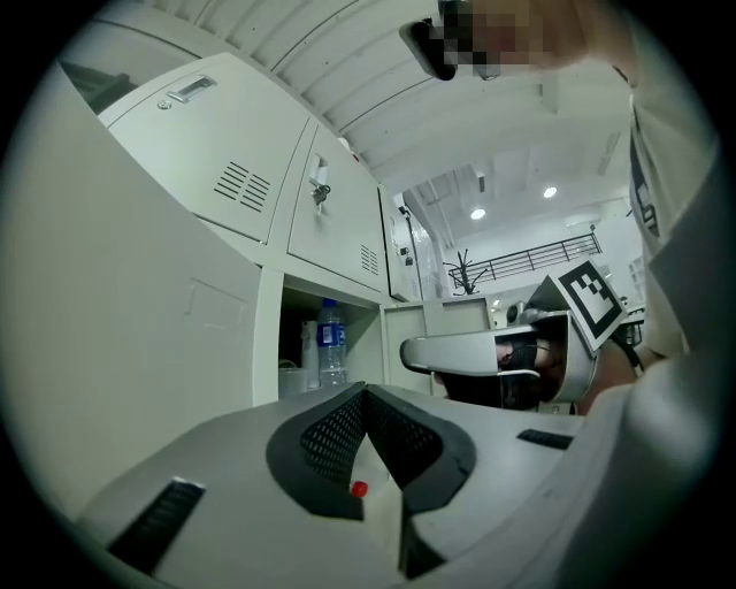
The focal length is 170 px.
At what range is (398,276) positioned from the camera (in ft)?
1.614

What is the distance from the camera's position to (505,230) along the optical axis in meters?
4.678

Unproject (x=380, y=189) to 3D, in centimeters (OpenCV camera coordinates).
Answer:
(4.0, -38.2, 57.0)

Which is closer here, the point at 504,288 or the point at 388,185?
the point at 388,185

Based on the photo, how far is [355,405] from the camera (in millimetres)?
90

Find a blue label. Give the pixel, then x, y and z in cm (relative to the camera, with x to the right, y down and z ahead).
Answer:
[331,344], at (-7.9, 10.6, 35.5)

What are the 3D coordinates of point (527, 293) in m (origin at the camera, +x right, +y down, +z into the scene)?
(4.564, -0.025, 3.986)

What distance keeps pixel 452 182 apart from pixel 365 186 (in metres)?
4.427

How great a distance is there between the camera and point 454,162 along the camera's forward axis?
115.1 cm

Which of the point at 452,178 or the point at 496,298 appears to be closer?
the point at 452,178

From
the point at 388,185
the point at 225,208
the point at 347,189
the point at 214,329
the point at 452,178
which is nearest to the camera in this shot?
the point at 214,329

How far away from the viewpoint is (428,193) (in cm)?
390.1

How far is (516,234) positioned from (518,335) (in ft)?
22.240

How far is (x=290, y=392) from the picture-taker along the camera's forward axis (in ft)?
0.860

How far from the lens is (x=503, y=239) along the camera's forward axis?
186.53 inches

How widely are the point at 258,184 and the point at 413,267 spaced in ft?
1.951

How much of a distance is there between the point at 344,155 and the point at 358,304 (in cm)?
42.5

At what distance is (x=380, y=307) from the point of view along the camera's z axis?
1.313 feet
